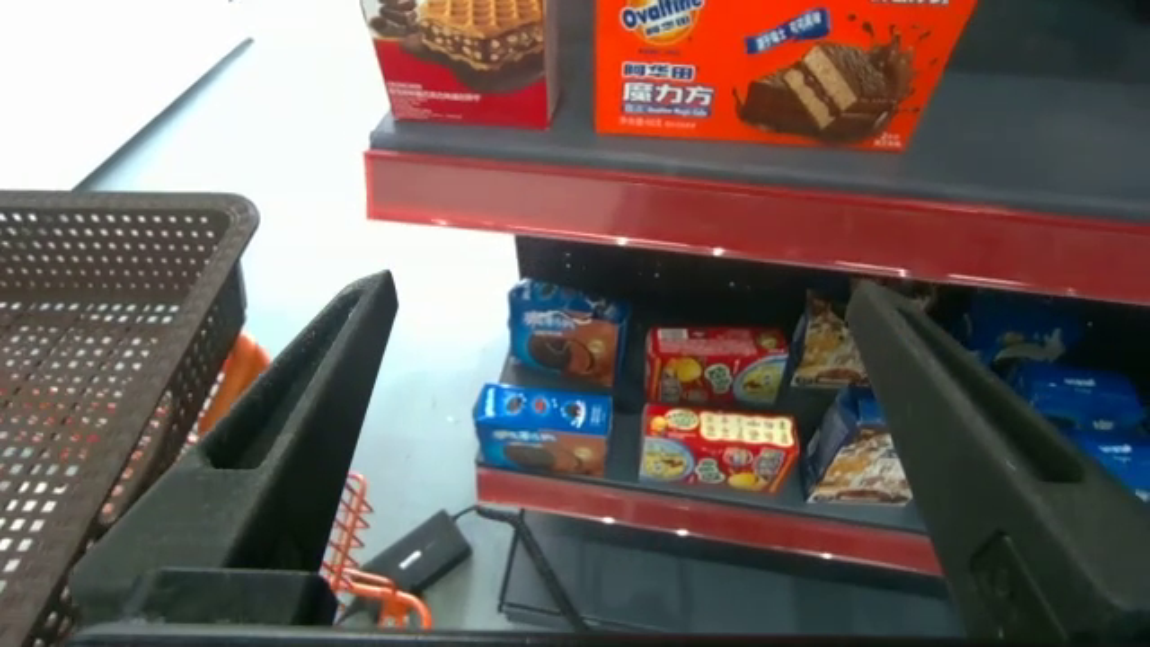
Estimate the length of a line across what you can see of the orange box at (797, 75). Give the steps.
Actual span ≈ 17.3 cm
Edge pixels: (597, 75), (940, 75)
Span in pixels = 940 - 597 = 343 px
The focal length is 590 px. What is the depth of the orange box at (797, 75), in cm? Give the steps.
Distance from the camera = focal length × actual span / span in pixels = 590 × 17.3 / 343 = 29.8 cm
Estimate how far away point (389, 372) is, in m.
1.485
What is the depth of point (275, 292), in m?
1.690
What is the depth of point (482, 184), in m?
0.338
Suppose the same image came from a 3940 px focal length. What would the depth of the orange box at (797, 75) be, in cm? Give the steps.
Distance from the camera = focal length × actual span / span in pixels = 3940 × 17.3 / 343 = 198.7 cm
